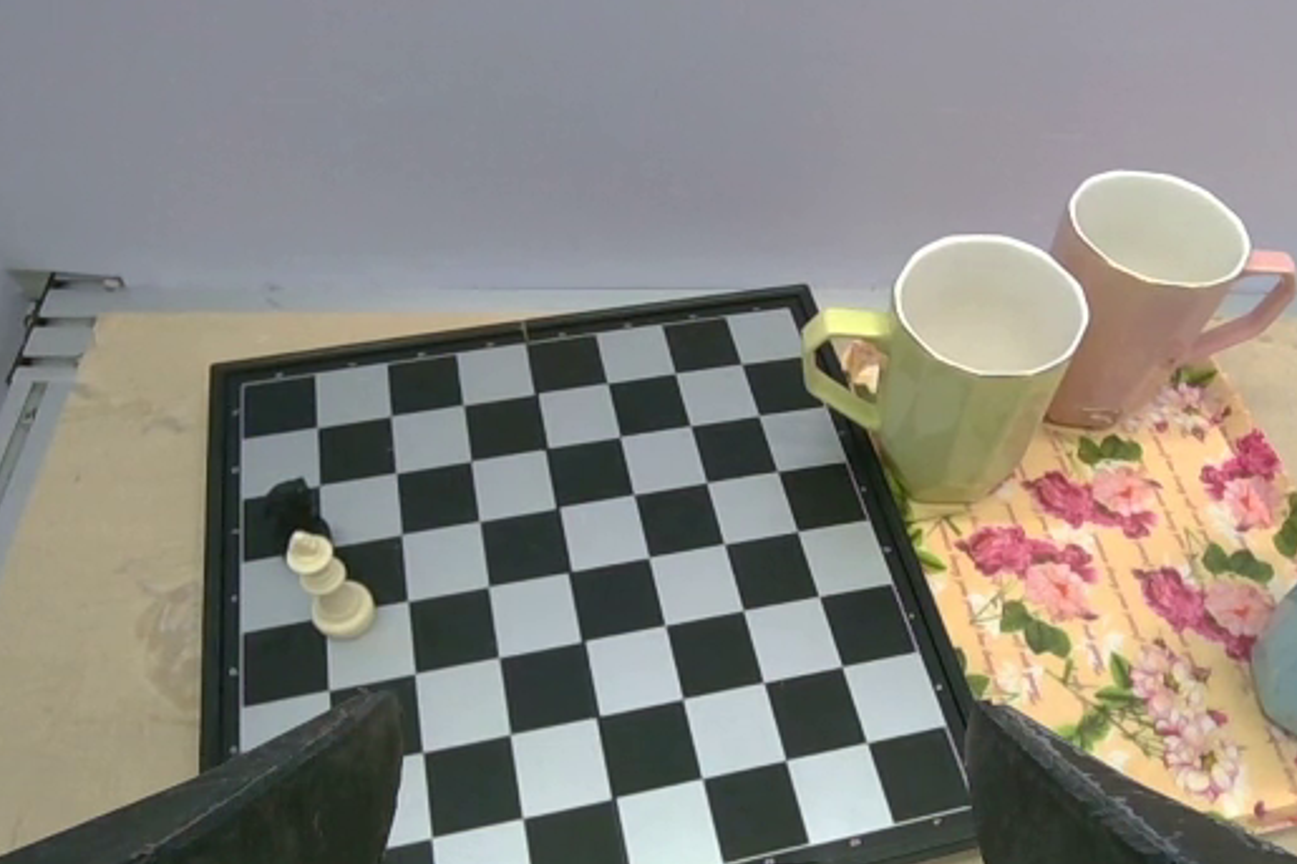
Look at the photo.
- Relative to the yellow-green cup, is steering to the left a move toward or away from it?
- Away from.
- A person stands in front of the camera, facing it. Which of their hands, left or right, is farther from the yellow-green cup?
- Right.
